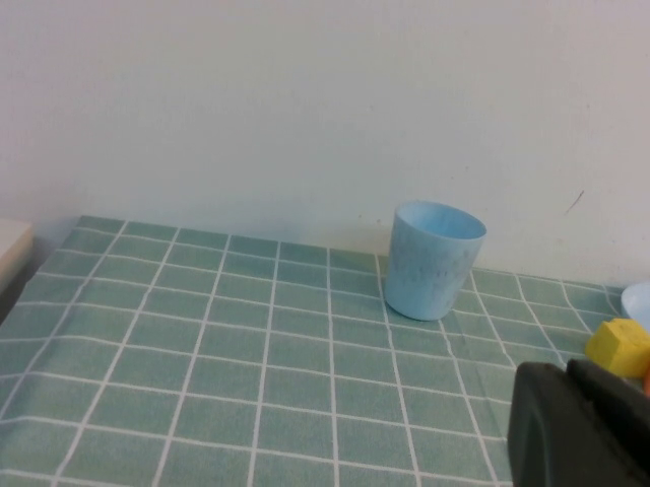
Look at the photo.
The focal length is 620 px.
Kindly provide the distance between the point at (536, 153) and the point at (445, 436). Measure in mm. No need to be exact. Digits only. 310
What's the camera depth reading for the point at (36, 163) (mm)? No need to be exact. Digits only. 562
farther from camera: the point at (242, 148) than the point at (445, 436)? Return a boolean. True
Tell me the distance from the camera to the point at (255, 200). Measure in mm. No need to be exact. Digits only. 598
